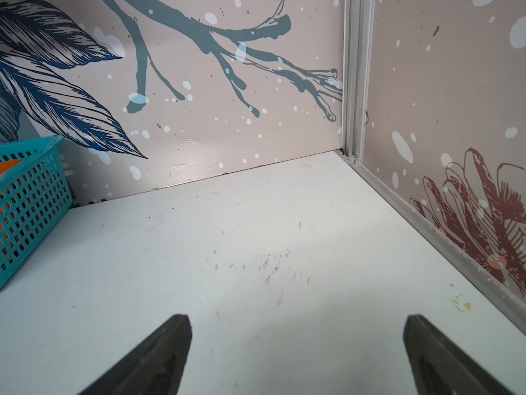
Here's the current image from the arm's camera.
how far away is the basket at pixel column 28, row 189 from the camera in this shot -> about 0.312 metres
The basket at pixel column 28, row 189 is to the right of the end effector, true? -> no
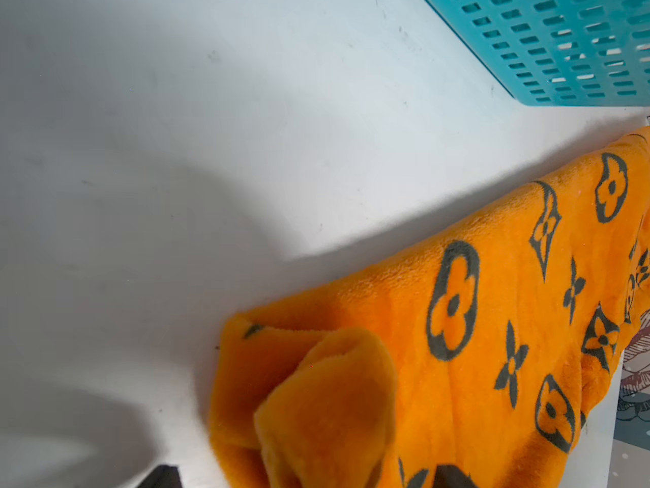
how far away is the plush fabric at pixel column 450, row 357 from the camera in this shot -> about 0.163 metres
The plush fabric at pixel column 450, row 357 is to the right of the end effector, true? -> yes
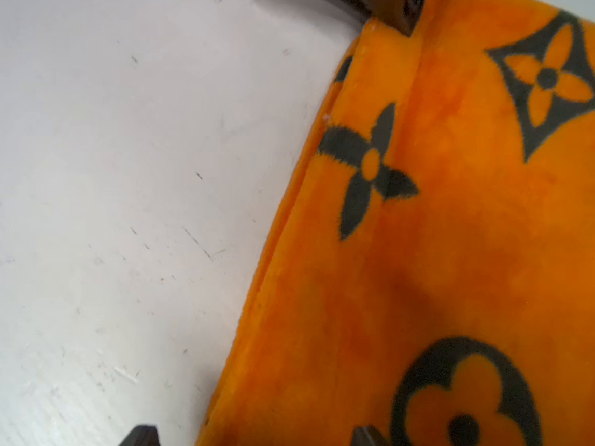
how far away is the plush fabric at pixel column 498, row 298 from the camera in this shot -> about 0.132 metres
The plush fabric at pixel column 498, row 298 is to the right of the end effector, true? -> yes
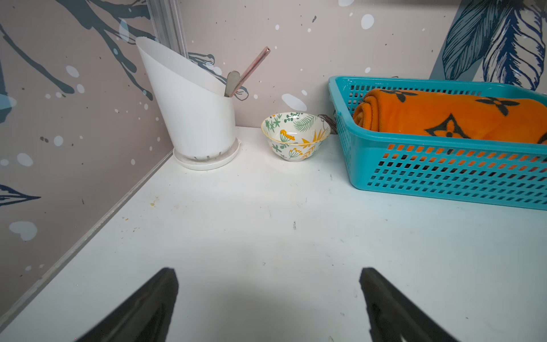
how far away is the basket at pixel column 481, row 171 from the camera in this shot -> about 0.238 metres
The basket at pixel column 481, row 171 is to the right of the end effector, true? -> yes
